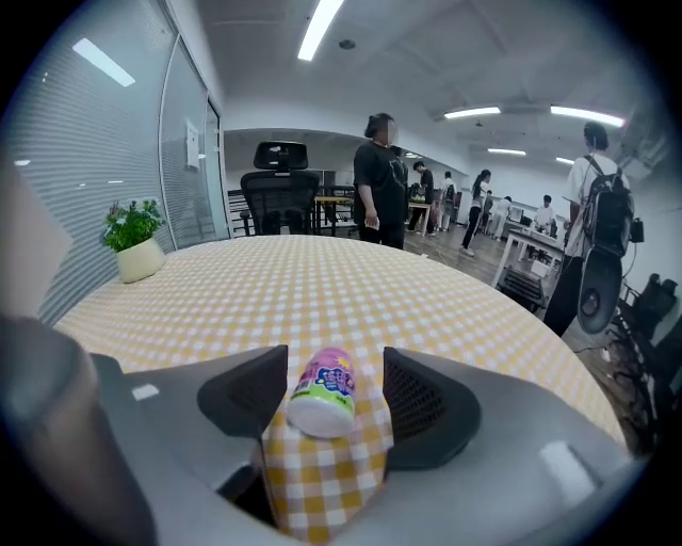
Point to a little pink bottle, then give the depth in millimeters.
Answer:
[323,390], 74 millimeters

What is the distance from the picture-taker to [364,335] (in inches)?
6.17

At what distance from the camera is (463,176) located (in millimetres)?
4603

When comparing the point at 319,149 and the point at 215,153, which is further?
the point at 319,149

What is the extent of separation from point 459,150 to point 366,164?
5.840 m

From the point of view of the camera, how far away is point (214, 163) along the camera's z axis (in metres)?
1.864

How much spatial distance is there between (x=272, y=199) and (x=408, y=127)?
4403mm

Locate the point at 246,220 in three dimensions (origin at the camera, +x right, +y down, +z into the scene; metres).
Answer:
(-0.746, -0.402, 1.194)

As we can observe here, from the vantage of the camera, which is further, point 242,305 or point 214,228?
point 214,228

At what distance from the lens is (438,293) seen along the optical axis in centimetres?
22.1

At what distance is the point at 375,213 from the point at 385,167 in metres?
0.372

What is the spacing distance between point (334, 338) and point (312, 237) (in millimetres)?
355

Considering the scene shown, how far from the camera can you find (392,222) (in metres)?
1.267

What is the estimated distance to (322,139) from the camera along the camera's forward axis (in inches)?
147.20

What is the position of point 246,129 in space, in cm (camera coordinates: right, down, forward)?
(-164.4, -253.1, 213.4)

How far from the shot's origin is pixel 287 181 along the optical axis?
3.014 ft

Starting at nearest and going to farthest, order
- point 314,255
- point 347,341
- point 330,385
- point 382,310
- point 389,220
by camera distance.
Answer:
point 330,385 → point 347,341 → point 382,310 → point 314,255 → point 389,220

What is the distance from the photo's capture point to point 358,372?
4.75 inches
